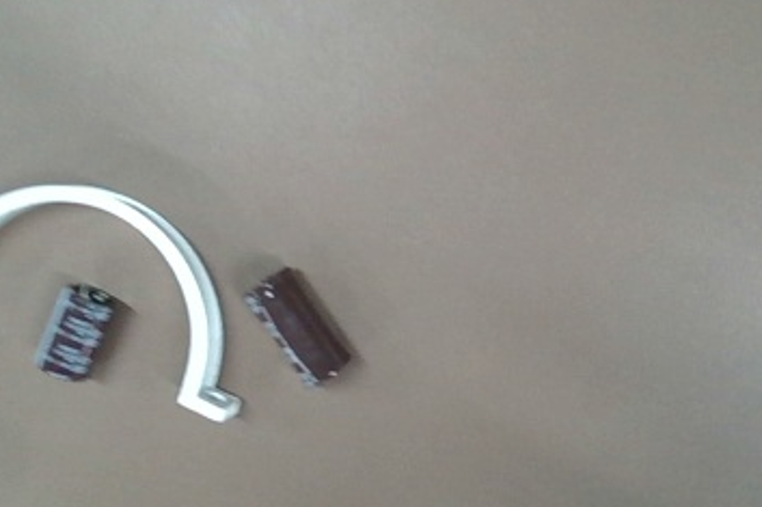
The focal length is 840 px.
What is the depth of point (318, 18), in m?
0.448
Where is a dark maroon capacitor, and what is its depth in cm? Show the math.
Position in the image: (80, 320)
Endpoints: (55, 377), (94, 287)
Size in the image = √((94 - 55)² + (377 - 287)²) = 98 px
Real size ≈ 5.2 cm
Depth = focal length · real size / size in the image = 840 · 5.2 / 98 = 44.6 cm
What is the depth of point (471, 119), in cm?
44.8
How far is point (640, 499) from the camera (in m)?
0.464
